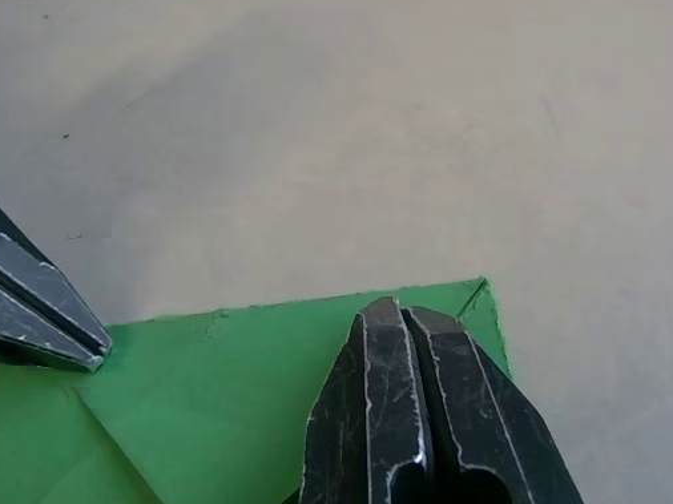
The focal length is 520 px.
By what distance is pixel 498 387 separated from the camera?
6.7 centimetres

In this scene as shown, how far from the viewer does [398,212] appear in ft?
0.409

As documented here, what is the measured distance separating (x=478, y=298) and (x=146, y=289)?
0.073 m

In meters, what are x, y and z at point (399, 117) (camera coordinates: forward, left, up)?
(0.143, -0.017, 0.037)

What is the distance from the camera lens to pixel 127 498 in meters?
0.090

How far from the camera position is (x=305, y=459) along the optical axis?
6.4 centimetres

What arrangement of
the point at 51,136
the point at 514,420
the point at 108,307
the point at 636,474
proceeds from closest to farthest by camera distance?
the point at 514,420
the point at 636,474
the point at 108,307
the point at 51,136

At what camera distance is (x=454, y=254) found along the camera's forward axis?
4.56 inches

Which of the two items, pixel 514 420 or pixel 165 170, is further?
pixel 165 170

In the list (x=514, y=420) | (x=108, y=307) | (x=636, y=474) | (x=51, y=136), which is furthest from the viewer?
(x=51, y=136)

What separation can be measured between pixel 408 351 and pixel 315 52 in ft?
0.391

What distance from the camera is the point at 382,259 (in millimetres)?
117

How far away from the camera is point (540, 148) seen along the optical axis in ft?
0.425

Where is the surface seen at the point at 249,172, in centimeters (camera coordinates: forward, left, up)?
(13.8, 2.3, 2.1)

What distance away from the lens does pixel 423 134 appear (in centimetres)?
13.8

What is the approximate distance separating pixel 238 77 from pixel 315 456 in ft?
0.421

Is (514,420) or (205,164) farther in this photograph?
(205,164)

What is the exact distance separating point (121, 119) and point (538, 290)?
0.126 metres

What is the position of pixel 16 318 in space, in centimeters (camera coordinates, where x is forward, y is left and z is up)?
(9.9, 5.9, -1.2)

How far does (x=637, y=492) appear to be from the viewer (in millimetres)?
82

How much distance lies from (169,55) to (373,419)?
15.0 cm

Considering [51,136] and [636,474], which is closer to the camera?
[636,474]

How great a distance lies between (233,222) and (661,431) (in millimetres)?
100
